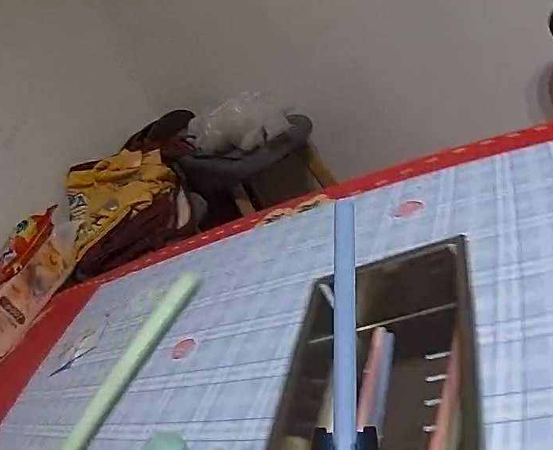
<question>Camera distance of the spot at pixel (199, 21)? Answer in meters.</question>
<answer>Approximately 1.24 meters.</answer>
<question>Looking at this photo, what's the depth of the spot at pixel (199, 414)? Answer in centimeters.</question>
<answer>Around 31 centimeters.</answer>
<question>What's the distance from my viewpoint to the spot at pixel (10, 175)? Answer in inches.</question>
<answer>The spot at pixel (10, 175) sits about 39 inches away.</answer>
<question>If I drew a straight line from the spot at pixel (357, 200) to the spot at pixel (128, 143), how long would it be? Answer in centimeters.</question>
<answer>It's about 96 centimeters.</answer>
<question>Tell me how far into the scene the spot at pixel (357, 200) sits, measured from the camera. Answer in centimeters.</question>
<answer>That's 47 centimeters.</answer>
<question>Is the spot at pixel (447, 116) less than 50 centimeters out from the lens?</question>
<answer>No.</answer>
